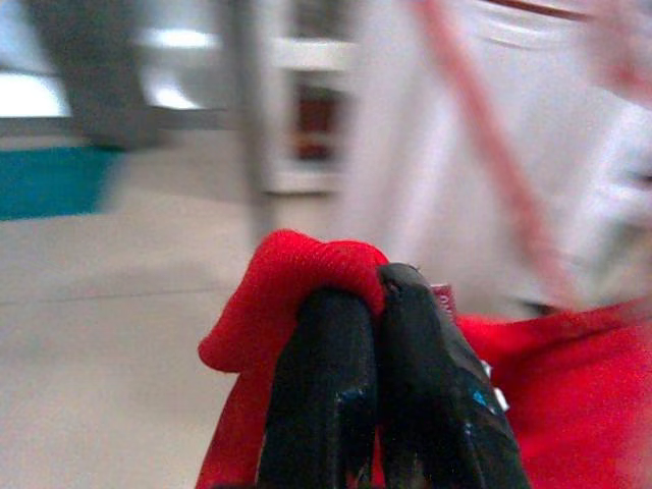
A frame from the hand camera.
Q: If I'm looking through this camera, how far away is the spot at <307, 43>? Report lengths in inches.
A: about 36.1 inches
Q: How far does the spot at <393, 294> lie from the point of view of this shot? Report lengths in inches.
A: about 2.9 inches
Q: I need to know: is the spot at <68, 321> over 20 inches from the camera?
A: yes
Q: Give me the depth of the spot at <375, 398>. Report lengths in inches.
A: about 2.4 inches
Q: distance camera the spot at <40, 326>
Report lengths in inches.
A: about 35.2 inches
